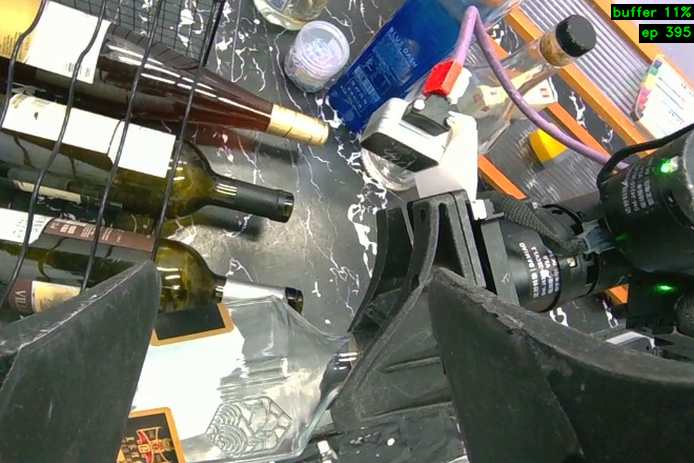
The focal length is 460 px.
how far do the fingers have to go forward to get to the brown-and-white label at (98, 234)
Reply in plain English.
4.2 inches.
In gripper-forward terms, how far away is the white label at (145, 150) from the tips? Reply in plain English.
7.3 inches or so.
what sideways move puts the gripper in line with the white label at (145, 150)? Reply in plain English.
Looks like 4.7 inches to the left.
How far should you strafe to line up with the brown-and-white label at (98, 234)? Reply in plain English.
That's 5.3 inches to the left.
